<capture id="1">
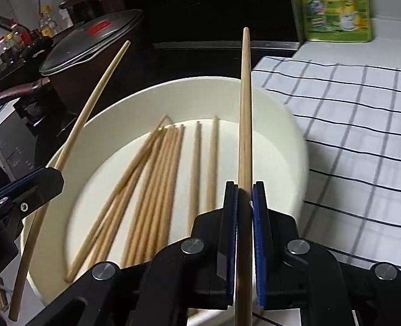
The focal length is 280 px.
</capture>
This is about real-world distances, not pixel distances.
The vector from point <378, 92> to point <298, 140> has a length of 19.8 centimeters.
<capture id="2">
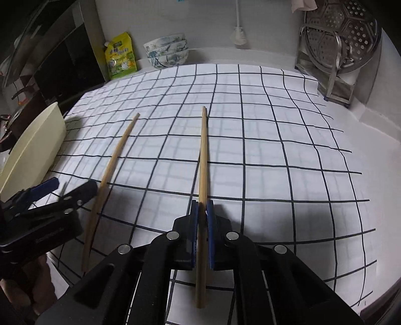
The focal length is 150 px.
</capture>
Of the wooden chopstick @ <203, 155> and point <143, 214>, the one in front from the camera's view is point <143, 214>.
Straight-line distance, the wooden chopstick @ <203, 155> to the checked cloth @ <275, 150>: 8.1 centimeters.
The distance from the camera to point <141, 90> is 29.3 centimeters.
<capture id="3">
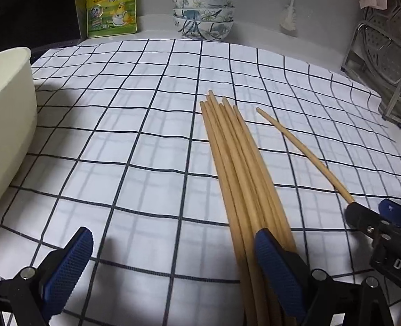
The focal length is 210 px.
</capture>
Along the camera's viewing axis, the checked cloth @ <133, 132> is 18.6 centimeters out.
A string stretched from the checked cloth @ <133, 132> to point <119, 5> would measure 39.6 centimeters.
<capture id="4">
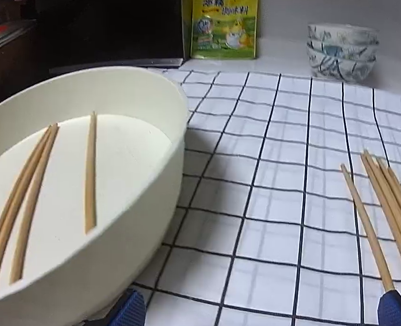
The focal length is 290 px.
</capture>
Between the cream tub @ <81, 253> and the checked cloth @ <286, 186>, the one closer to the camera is the cream tub.
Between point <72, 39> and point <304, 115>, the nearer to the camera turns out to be point <304, 115>.
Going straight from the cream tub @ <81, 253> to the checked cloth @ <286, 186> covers 18.7 centimeters.
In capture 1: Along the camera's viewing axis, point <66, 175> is 32.3 centimeters out.
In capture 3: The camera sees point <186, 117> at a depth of 20.8 centimeters.
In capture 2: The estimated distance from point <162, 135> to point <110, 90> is 30.4 centimeters.
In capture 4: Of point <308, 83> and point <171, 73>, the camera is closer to point <308, 83>.
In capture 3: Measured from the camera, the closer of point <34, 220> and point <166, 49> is point <34, 220>.
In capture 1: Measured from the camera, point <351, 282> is 6.7 centimeters away.
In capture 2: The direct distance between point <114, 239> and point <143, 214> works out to 4.1 centimeters.
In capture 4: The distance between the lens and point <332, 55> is 38.4 centimeters.
